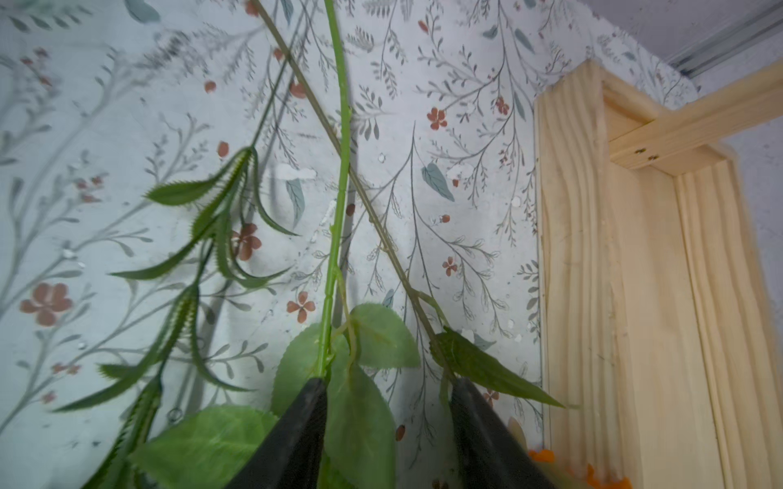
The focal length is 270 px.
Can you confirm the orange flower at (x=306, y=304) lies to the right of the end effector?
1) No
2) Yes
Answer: 1
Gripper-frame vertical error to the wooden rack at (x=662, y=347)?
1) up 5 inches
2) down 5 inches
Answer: 2
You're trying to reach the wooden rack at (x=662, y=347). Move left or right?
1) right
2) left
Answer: 1
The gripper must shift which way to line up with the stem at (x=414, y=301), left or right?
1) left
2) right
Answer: 2
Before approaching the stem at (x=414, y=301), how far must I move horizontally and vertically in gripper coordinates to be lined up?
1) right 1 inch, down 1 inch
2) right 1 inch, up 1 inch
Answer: 1
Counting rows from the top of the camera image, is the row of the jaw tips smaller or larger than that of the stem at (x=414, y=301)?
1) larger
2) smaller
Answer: 1
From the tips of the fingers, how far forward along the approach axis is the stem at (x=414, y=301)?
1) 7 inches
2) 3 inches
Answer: 2
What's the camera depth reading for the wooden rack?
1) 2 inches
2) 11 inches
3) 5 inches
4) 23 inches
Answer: 2
